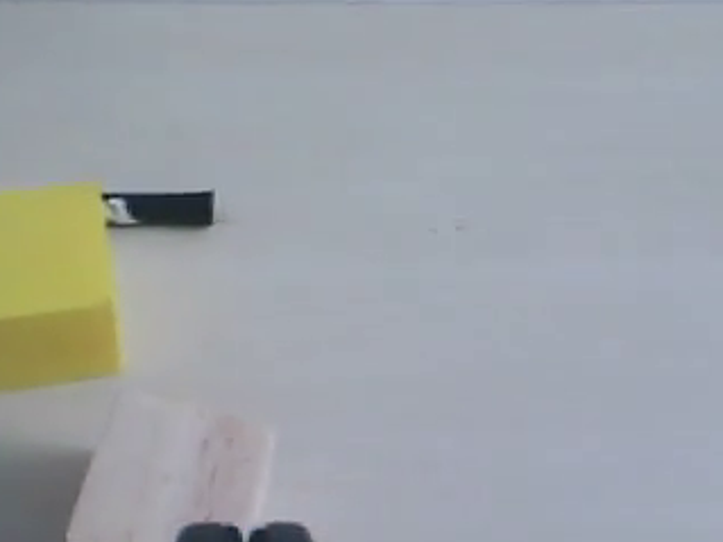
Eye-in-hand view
Question: Does the camera see pixel (715,250) from a shorter distance than pixel (78,536)?
Answer: no

Question: Taking 100 centimetres as the threshold, is pixel (699,325) beyond it from the camera?
Answer: no

Question: camera to pixel (236,157) distance pls
I need it in centimeters. A rough figure will do. Reply in plain English.
Answer: It's about 55 centimetres away.

Question: How far away does pixel (336,137) sit from the point where this was shot (centimeters)? A rough figure will do. Reply in plain English.
Answer: Somewhere near 56 centimetres.

Question: please estimate depth for pixel (91,121)
I need it in centimeters. A rough figure will do. Reply in plain English.
Answer: I'd say 55 centimetres.

